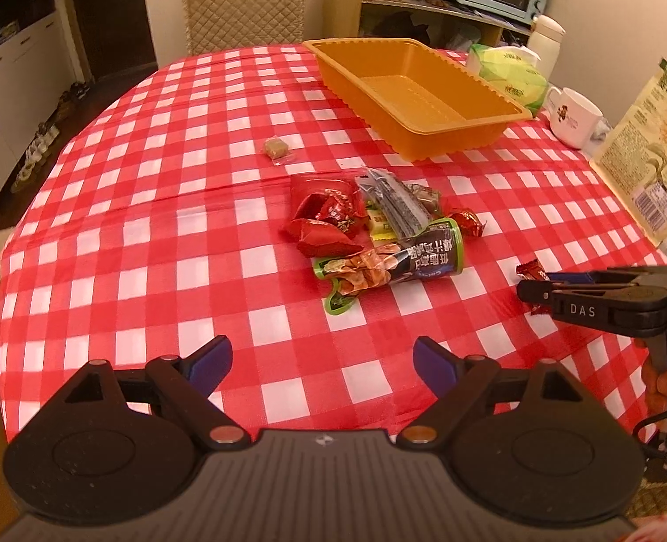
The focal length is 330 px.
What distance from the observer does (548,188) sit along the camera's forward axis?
1.149ft

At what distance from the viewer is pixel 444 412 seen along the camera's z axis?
0.225 ft

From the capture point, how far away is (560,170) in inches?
14.94

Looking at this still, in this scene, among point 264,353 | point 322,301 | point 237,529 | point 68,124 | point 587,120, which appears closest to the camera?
point 237,529

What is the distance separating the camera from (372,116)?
0.357m

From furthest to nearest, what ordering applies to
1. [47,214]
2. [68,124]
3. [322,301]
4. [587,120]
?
1. [68,124]
2. [587,120]
3. [47,214]
4. [322,301]

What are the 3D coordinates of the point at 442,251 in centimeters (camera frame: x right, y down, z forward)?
(8.3, -1.4, 24.1)

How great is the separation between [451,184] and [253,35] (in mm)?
1045

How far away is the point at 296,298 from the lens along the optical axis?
0.246 metres

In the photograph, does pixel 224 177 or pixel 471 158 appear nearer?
pixel 224 177

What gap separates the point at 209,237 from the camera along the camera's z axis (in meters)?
0.269

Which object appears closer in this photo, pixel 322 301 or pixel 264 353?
pixel 264 353

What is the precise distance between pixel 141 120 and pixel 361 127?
311mm

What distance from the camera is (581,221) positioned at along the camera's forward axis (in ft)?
1.072

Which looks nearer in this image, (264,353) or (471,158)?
(264,353)

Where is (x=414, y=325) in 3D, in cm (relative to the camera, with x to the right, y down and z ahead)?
(6.1, 4.1, 24.0)

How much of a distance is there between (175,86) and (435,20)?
1314 millimetres

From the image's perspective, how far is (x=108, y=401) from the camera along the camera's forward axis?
6.3 cm

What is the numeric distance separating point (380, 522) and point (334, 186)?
10.30 inches

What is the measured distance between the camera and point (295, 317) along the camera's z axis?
23.7 centimetres

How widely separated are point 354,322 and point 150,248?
188 mm

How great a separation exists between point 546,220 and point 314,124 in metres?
0.302

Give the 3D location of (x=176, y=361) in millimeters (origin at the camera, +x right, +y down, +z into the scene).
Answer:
(-53, 31, 99)
